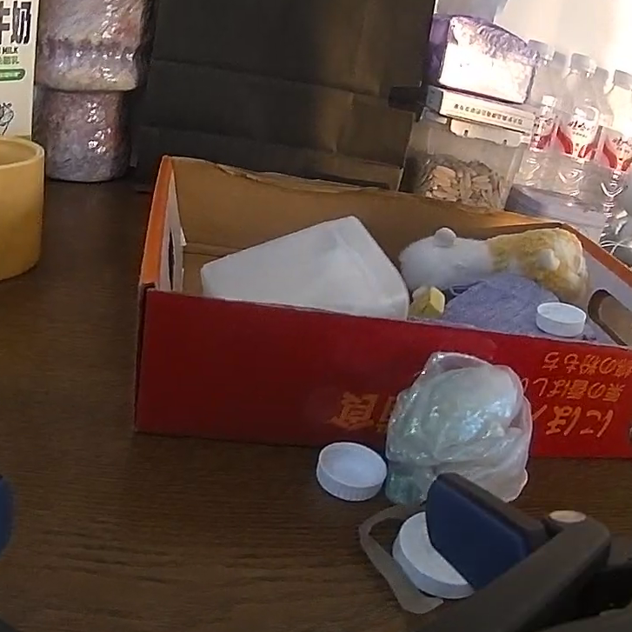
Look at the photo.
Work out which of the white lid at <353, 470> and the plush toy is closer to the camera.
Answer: The white lid.
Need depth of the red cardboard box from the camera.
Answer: 265 millimeters.
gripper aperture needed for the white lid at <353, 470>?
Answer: 29 millimeters.
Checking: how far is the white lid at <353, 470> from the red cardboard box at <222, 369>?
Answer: 70 millimeters.
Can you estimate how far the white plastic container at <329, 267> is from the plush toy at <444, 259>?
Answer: 167 millimeters.
